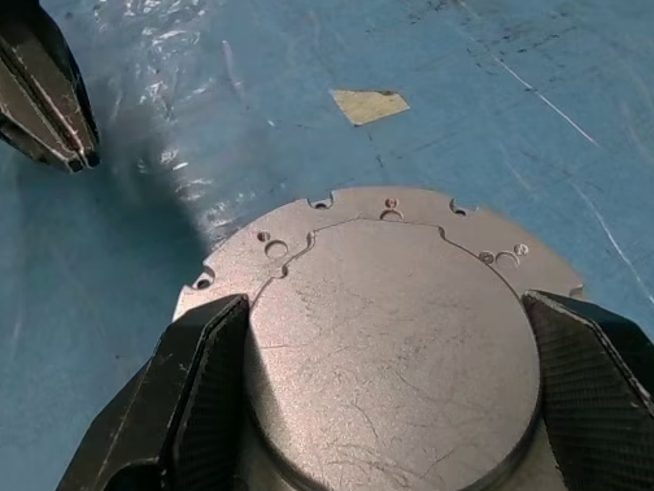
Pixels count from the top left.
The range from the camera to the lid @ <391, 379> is 87 mm.
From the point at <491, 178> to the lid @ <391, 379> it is 112 mm.
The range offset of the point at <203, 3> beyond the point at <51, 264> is 105 mm.
